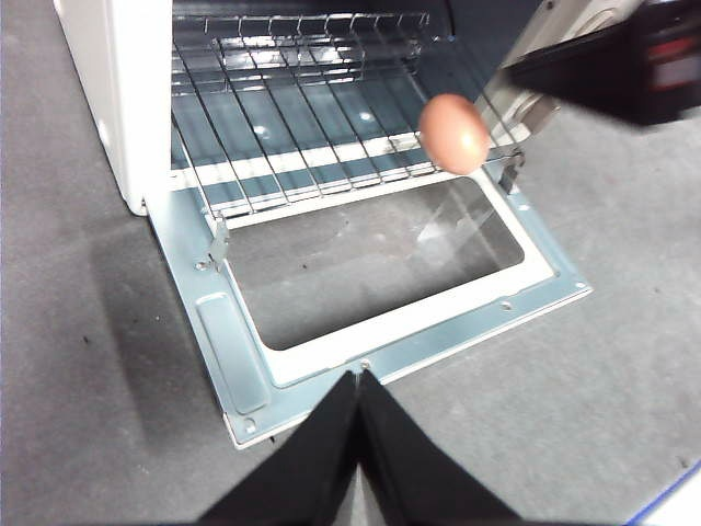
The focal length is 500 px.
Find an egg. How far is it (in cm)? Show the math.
Location: (452, 134)
Edge pixels: (430, 100), (477, 169)
Span in pixels = √((477 - 430)² + (169 - 100)²) = 83 px
Physical span ≈ 5.4 cm
Distance = focal length · physical span / span in pixels = 500 · 5.4 / 83 = 32.5 cm
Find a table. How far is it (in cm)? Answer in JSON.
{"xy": [78, 329], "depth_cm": 29.8}
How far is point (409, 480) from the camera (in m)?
0.073
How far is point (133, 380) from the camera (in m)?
0.294
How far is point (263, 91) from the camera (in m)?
0.430
